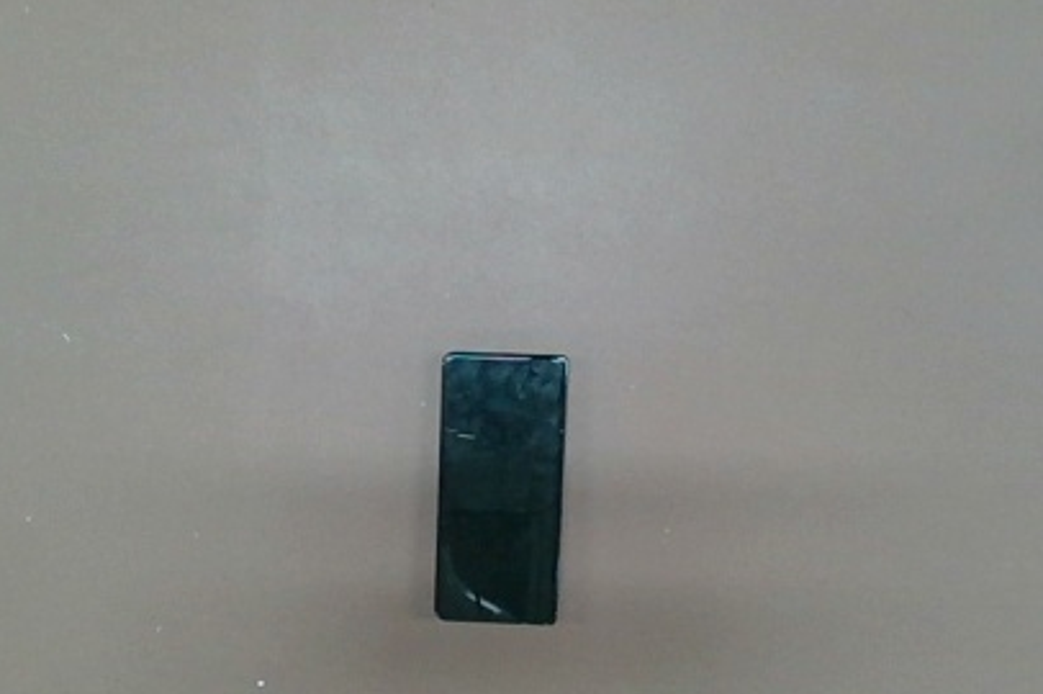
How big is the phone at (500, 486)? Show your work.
Real span ≈ 15.5 cm
Endpoints: (495, 620), (505, 355)
Span in the image = √((505 - 495)² + (620 - 355)²) = 265 px
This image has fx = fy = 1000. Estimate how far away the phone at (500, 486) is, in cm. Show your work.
Distance from the camera = focal length × real span / span in the image = 1000 × 15.5 / 265 = 58.5 cm
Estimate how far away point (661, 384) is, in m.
0.577
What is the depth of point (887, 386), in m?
0.575
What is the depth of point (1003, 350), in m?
0.572
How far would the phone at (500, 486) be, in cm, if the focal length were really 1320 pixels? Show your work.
Distance from the camera = focal length × real span / span in the image = 1320 × 15.5 / 265 = 77.2 cm
